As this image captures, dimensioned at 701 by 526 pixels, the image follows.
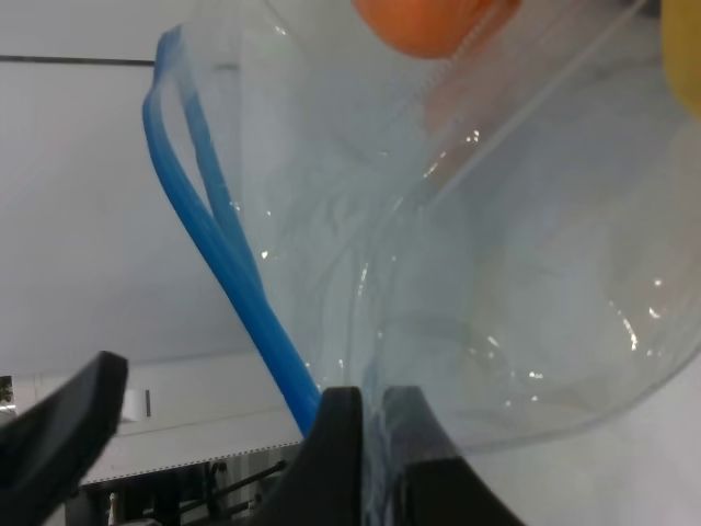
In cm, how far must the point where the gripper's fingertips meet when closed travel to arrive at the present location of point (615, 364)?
19.4

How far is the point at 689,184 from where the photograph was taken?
0.814 ft

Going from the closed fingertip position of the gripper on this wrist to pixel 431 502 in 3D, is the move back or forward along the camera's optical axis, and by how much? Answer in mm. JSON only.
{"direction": "back", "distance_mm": 38}

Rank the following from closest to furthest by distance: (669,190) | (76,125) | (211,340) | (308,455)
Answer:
(308,455), (669,190), (76,125), (211,340)

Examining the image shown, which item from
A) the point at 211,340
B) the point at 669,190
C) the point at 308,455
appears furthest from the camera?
the point at 211,340

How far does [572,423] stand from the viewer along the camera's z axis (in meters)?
0.304

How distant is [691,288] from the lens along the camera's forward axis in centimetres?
25.2

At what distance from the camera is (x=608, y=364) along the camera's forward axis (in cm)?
28.3

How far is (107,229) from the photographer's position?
2.628 feet

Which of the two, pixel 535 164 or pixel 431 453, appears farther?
pixel 535 164

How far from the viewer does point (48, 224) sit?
76.3 cm

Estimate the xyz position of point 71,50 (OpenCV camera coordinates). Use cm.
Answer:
(-27.1, -21.1, 65.3)

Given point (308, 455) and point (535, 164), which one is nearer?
point (308, 455)

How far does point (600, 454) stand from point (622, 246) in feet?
0.311

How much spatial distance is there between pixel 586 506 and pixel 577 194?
14.4cm

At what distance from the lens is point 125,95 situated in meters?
0.710

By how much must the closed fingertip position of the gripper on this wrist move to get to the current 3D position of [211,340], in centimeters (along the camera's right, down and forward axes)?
(-21.0, 8.0, 87.7)

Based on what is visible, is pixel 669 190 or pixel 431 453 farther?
pixel 669 190

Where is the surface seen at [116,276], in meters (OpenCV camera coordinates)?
(-0.297, 0.012, 0.851)

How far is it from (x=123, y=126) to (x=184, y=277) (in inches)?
9.31

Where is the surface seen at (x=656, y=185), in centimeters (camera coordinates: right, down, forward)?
(12.0, -3.2, 25.9)

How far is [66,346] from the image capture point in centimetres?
90.6

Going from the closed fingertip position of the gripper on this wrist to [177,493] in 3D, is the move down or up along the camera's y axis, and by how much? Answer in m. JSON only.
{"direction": "down", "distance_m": 0.522}

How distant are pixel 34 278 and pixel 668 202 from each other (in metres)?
0.744

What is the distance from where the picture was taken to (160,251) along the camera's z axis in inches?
33.50

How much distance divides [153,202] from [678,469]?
67.3 centimetres

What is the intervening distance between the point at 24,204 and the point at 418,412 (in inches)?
28.97
